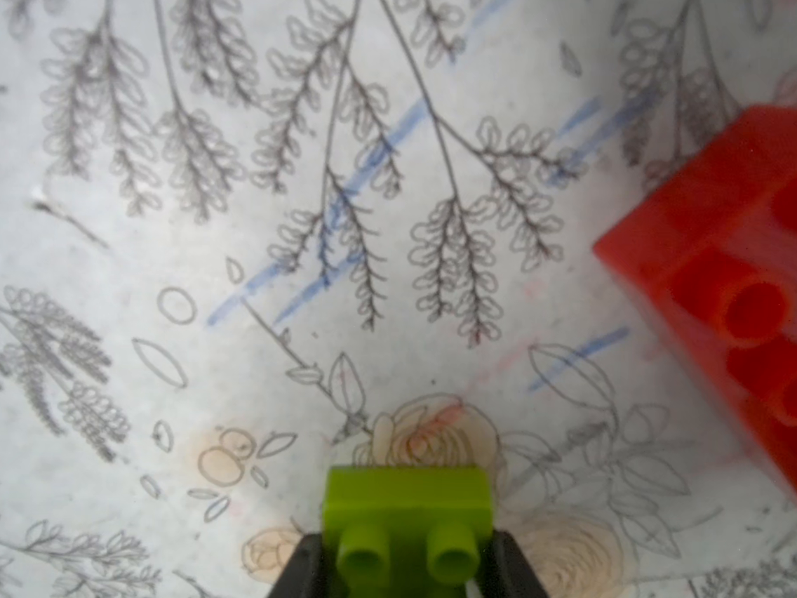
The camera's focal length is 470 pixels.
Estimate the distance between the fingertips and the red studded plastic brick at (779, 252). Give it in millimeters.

approx. 80 mm

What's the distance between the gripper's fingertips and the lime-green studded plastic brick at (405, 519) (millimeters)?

approx. 14 mm

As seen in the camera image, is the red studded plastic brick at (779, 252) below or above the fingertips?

above

